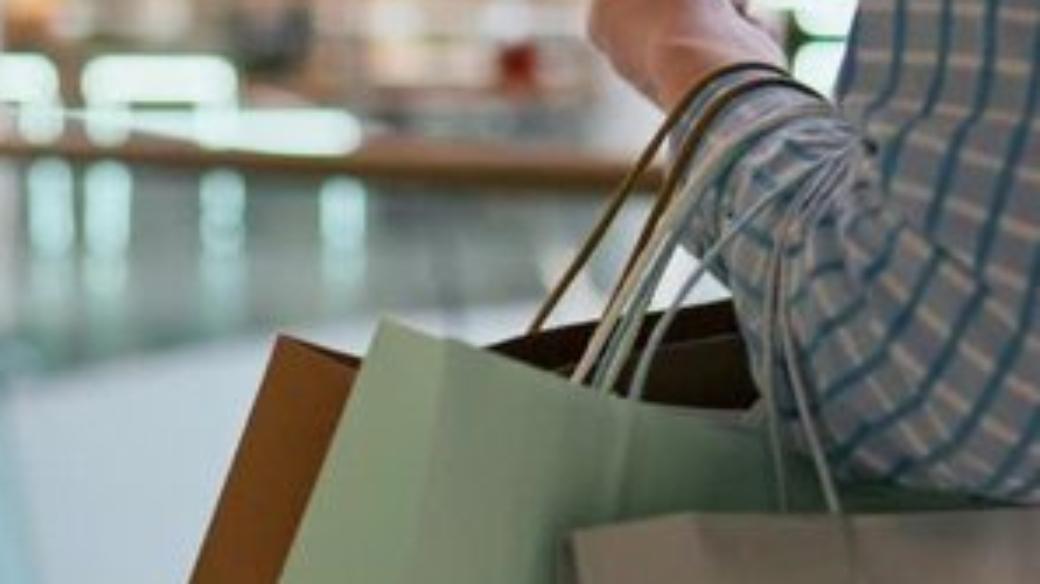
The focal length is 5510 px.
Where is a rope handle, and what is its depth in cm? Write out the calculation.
Pixel: (674, 173)
Edges: (527, 330), (758, 61)
Span in the image = √((758 − 527)² + (330 − 61)²) = 355 px
Real span ≈ 14.4 cm
Distance from the camera = focal length × real span / span in the image = 5510 × 14.4 / 355 = 223.5 cm
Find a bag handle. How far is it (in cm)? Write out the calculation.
Pixel: (772, 323)
Edges: (709, 166), (831, 512)
Span in the image = √((831 − 709)² + (512 − 166)²) = 367 px
Real span ≈ 13.9 cm
Distance from the camera = focal length × real span / span in the image = 5510 × 13.9 / 367 = 208.7 cm
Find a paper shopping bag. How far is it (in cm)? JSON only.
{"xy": [267, 543], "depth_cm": 226.1}
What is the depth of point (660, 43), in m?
2.275
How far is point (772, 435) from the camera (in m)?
2.103
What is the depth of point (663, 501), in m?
2.109
